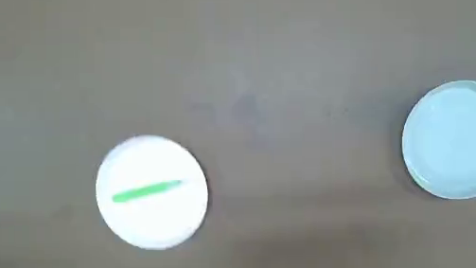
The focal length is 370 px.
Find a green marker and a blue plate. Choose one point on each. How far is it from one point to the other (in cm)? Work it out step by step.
Green marker: at (163, 187), depth ≈ 59.9 cm
Blue plate: at (462, 136), depth ≈ 57.9 cm
Gap across the image ≈ 48.7 cm
Depth gap = 59.9 − 57.9 = 2.0 cm
Distance = √(gap across the image² + depth gap²) = √(48.7² + 2.0²) = 48.7 cm
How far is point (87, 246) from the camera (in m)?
0.624
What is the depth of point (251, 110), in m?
0.589
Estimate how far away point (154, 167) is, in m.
0.596
